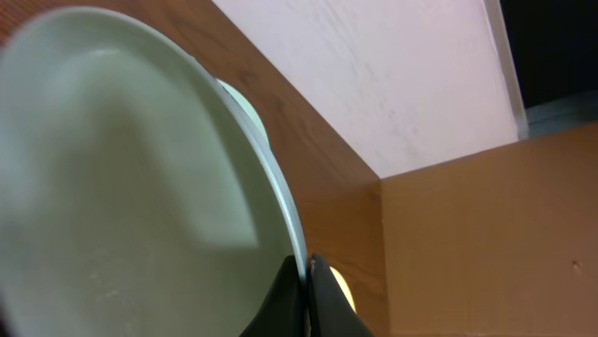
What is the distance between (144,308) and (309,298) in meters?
0.116

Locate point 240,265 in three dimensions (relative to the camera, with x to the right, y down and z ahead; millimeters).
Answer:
(-21, 37, 116)

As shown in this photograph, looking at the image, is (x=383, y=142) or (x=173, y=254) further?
(x=383, y=142)

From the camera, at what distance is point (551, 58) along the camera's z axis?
1.807 ft

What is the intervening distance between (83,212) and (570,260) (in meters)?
0.772

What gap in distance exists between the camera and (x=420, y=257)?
2.432 ft

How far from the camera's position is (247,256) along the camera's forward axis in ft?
0.370

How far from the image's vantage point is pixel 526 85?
60.6 cm

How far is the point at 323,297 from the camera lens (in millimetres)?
66

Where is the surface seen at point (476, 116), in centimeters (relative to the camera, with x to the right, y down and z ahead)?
(40.5, -11.4, 67.9)

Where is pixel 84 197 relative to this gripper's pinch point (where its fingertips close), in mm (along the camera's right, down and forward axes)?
(-99, -21, 45)

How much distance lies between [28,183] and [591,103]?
902 millimetres

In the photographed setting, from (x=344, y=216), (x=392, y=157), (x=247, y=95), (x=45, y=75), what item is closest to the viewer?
(x=45, y=75)

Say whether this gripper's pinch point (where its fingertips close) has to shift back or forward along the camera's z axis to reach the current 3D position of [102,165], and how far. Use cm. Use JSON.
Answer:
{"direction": "forward", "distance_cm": 3.7}

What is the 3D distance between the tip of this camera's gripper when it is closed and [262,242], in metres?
0.019

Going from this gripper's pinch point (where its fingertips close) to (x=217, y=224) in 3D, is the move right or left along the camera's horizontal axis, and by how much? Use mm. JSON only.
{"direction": "left", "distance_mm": 30}

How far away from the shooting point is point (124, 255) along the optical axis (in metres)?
0.143

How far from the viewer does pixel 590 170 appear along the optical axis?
61.4 centimetres

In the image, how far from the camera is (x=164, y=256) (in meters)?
0.134

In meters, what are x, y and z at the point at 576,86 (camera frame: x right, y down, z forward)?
(0.558, -0.161, 0.599)

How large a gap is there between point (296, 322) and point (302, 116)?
23.71 inches

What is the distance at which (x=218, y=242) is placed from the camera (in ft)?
0.388

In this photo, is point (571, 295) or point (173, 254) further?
point (571, 295)

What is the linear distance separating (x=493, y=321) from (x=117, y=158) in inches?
29.01

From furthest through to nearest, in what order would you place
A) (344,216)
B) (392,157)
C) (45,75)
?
(392,157), (344,216), (45,75)

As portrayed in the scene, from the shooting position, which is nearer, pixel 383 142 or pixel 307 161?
pixel 307 161

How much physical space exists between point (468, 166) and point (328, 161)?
378 mm
